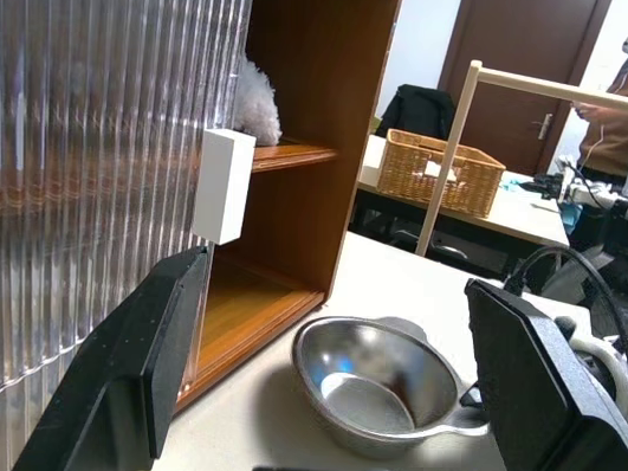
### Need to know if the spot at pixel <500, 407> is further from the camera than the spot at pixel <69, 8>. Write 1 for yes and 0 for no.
0

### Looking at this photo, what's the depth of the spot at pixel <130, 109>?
8 inches

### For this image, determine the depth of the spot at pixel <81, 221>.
7 inches

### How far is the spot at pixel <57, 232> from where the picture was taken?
7 inches

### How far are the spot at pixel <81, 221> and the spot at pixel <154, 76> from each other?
3 inches

